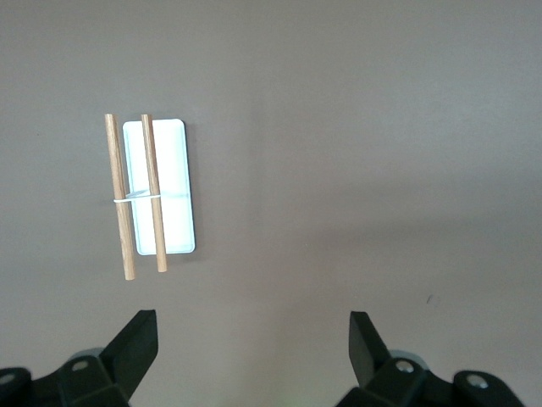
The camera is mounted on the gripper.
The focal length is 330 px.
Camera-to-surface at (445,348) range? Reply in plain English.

Around 0.652m.

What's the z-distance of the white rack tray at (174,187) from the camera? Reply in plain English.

Looks like 0.587m.

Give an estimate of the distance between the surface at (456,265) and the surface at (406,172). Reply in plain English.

Around 0.209m, point to point.

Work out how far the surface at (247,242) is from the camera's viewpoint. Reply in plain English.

0.613m.

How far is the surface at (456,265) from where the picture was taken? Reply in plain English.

Somewhere near 0.630m.

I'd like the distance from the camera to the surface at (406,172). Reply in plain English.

Its depth is about 0.604m.

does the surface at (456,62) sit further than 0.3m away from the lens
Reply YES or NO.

YES

